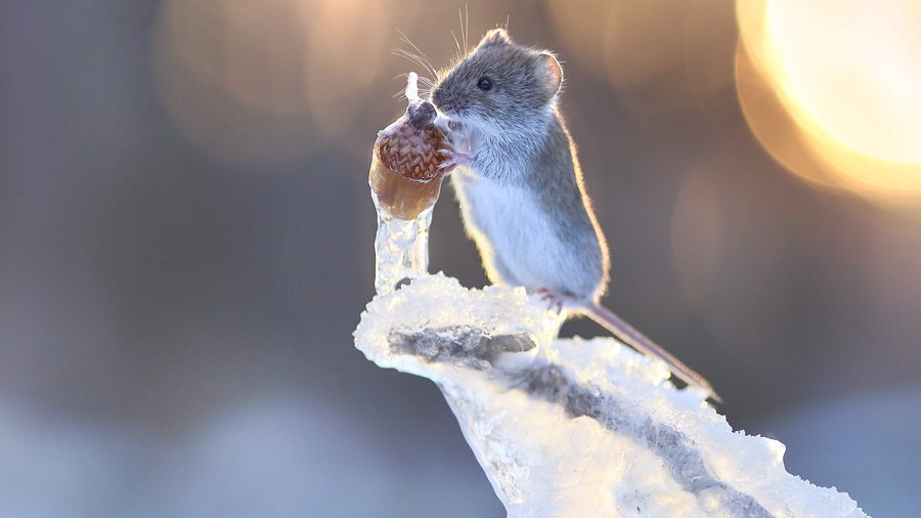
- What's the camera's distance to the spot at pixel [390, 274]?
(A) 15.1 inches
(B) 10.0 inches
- B
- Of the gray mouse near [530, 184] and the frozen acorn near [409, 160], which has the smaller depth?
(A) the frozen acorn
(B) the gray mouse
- A
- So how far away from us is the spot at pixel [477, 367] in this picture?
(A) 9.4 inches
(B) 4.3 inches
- A
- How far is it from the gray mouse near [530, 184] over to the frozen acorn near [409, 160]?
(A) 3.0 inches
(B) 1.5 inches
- A
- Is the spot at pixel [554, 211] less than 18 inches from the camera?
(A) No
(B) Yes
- B
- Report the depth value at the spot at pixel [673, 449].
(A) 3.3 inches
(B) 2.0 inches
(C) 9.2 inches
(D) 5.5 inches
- C
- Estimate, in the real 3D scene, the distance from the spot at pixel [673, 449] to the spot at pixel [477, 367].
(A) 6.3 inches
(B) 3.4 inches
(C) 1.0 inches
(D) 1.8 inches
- D
